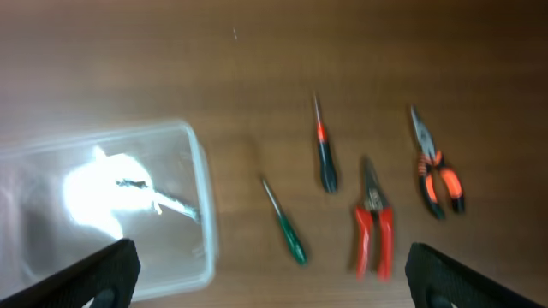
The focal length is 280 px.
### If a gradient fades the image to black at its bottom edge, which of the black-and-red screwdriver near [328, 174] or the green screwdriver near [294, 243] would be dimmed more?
the green screwdriver

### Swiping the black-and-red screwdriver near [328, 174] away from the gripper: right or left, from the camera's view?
right

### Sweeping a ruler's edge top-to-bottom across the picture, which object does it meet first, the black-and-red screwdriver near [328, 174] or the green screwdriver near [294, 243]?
the black-and-red screwdriver

